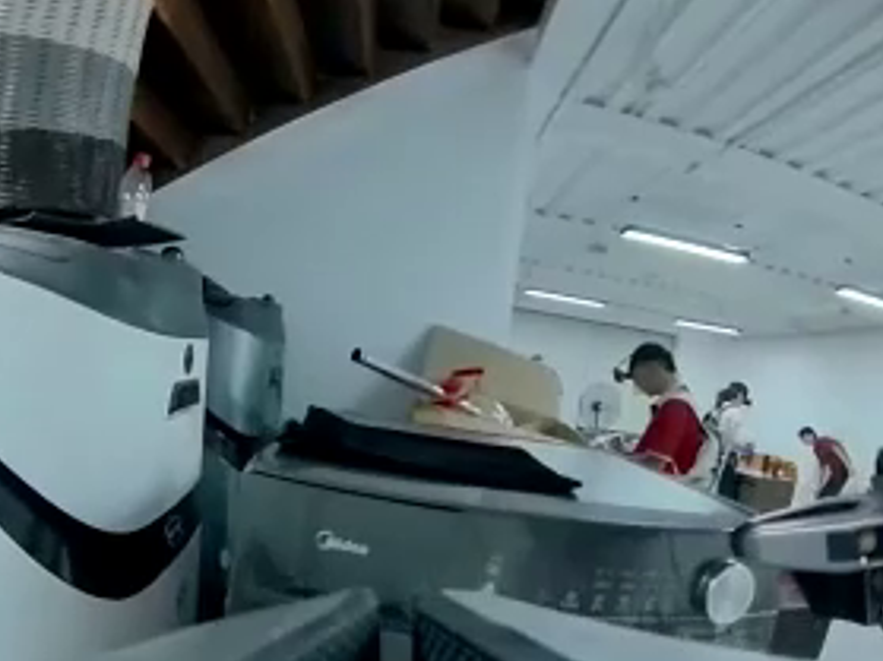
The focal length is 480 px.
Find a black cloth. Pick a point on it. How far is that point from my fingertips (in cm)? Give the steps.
Where the fingertips would meet: at (434, 587), depth: about 11.0 cm
Black cloth: at (324, 438), depth: about 54.4 cm
Forward = object depth - fingertip depth = 54.4 - 11.0 = 43.4 cm
Right of the fingertips: about -9.7 cm
Down from the fingertips: about 2.8 cm
Straight-line distance = sqrt(forward^2 + right^2 + down^2) = sqrt(43.4^2 + (-9.7)^2 + 2.8^2) = 44.6 cm
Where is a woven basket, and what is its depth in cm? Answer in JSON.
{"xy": [42, 39], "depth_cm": 55.4}
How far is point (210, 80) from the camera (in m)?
1.383
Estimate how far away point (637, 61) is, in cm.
209.7
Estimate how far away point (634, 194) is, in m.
3.621
